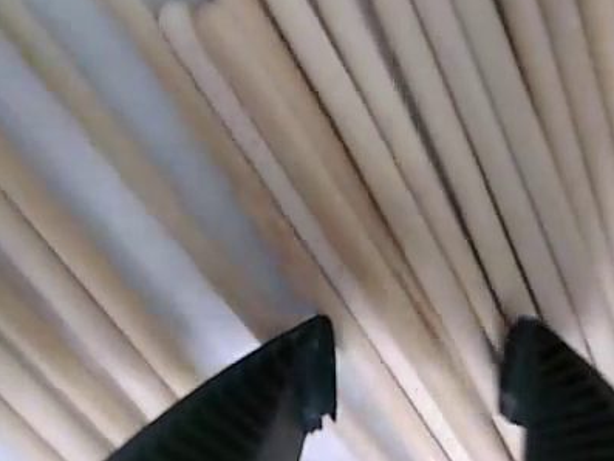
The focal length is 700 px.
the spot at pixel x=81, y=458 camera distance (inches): 5.1
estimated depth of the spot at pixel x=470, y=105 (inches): 4.6
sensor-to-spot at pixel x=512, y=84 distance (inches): 4.6
